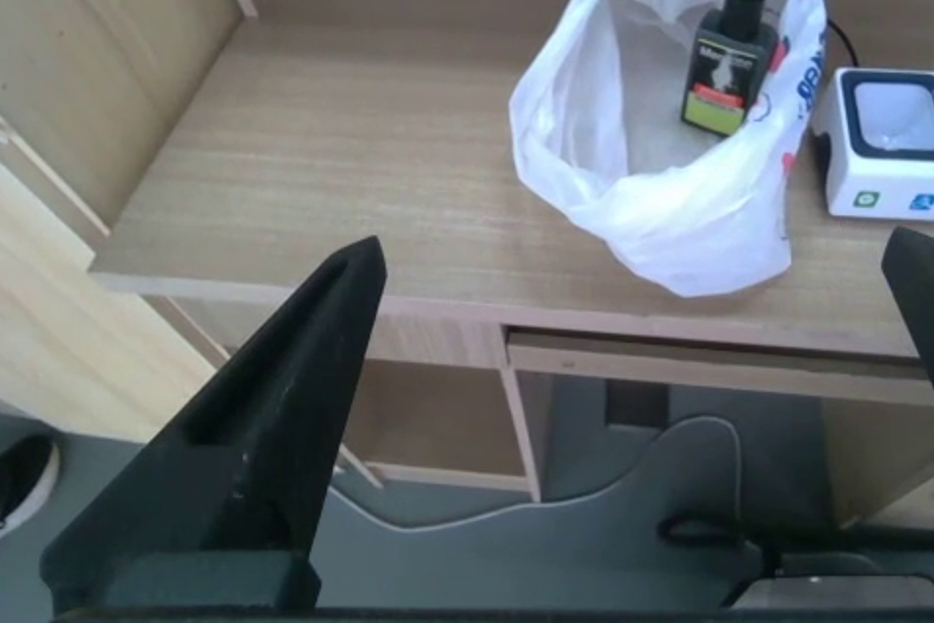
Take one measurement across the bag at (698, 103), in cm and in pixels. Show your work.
Actual size ≈ 21.9 cm
Edge pixels: (524, 74), (806, 121)
Apparent size = √((806 − 524)² + (121 − 74)²) = 286 px
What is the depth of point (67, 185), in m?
0.512
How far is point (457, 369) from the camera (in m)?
1.094
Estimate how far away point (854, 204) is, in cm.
51.7
